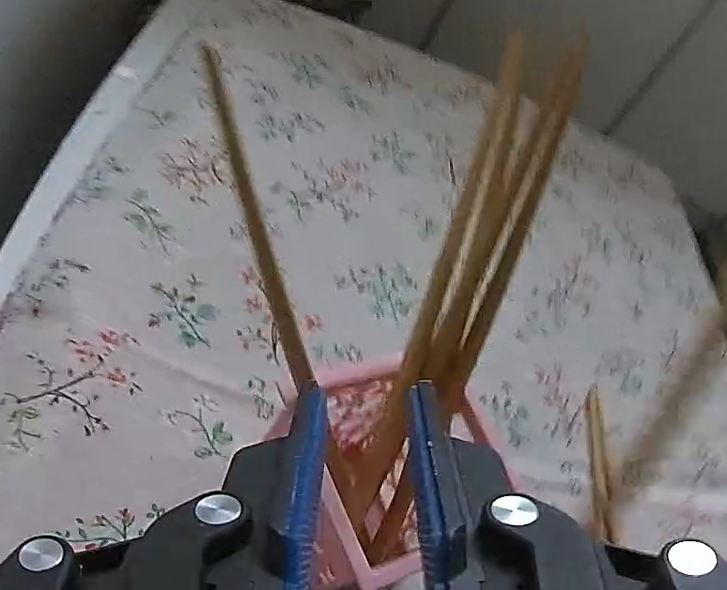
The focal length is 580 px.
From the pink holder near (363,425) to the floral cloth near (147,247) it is 6.7 inches.
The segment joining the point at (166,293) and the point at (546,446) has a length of 9.7 inches.
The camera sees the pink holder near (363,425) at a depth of 8.6 inches.
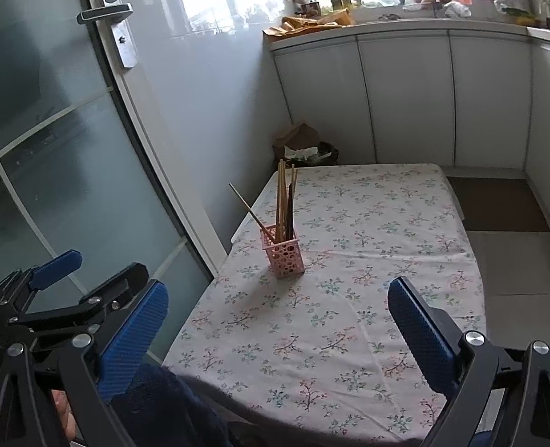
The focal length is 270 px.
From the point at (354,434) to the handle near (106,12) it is 30.2 inches.
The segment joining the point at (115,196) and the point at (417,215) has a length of 26.7 inches.
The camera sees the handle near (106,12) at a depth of 11.2 inches.
